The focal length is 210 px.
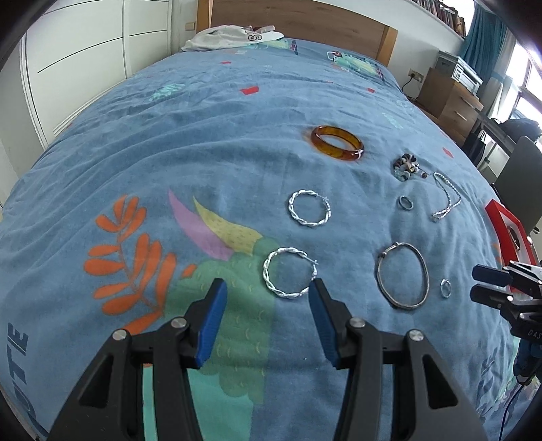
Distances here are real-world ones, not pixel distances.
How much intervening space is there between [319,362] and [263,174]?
17.0cm

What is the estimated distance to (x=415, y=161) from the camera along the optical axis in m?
0.270

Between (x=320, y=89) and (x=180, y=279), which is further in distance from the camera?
(x=320, y=89)

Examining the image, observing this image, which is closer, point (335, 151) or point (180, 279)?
point (180, 279)

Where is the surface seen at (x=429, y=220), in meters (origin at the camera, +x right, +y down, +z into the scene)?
(0.198, -0.010, 0.200)

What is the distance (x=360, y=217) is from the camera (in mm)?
190

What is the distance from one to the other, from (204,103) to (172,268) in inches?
10.68

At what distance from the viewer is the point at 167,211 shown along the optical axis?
0.165 meters

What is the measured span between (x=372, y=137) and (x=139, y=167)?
1.095 ft

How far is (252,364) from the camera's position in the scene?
0.113 m

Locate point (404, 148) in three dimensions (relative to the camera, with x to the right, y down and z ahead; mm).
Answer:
(243, -143, 293)

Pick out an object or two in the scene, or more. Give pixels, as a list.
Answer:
- red box (507, 233)

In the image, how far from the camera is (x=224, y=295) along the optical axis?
0.378ft

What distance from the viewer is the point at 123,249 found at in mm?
142

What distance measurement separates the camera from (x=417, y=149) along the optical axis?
0.317m

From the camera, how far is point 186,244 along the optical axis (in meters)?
0.153

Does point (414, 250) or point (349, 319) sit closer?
point (349, 319)

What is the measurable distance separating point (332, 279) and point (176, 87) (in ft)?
1.545
